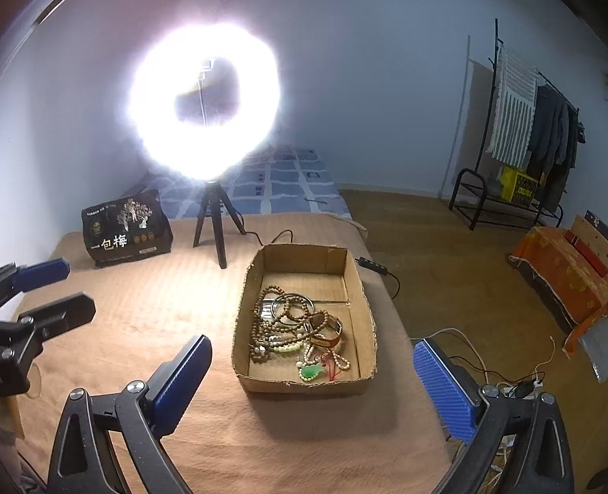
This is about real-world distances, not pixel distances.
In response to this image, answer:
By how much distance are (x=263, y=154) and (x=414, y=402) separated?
47.62 inches

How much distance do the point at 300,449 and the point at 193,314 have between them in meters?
0.279

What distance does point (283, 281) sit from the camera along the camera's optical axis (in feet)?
1.485

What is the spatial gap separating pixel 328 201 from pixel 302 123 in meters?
1.046

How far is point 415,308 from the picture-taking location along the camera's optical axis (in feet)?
2.807

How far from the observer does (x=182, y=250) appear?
0.539 meters

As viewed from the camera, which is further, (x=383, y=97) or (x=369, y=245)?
(x=383, y=97)

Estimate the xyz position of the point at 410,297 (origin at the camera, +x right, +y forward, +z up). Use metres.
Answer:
(0.430, 0.908, -0.201)

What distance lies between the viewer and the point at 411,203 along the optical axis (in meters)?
1.762

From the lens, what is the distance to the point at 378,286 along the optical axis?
476 millimetres

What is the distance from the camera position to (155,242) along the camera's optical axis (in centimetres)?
50.1

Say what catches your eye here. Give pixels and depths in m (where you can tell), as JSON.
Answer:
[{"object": "wide gold cuff", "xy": [328, 330], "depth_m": 0.367}, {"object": "glaring ring light", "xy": [205, 105]}, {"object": "cardboard tray", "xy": [304, 384]}, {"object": "black printed package", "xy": [126, 229], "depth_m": 0.469}, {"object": "small black tripod", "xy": [217, 227], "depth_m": 0.487}, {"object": "thin dark bangle", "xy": [291, 296]}]

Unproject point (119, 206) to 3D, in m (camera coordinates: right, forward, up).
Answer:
(-0.430, 0.446, 0.103)

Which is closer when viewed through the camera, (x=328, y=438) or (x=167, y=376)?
(x=167, y=376)

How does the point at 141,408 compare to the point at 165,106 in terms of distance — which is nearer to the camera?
the point at 141,408

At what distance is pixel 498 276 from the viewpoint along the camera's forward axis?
3.378 ft

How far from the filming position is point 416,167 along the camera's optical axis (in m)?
1.782

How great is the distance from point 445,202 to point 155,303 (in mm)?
2151
